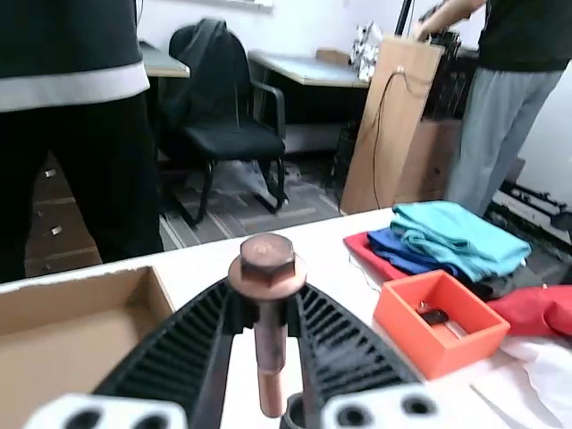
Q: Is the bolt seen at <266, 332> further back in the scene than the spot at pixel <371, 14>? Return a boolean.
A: False
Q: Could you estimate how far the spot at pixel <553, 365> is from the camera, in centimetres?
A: Somewhere near 40.0 centimetres.
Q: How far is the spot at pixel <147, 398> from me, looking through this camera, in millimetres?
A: About 81 millimetres from the camera.
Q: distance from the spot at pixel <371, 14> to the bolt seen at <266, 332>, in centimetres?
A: Around 259.4 centimetres, point to point.
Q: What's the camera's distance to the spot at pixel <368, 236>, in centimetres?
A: Depth: 60.9 centimetres.
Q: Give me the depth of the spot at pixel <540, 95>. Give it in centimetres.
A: 150.0 centimetres or so.
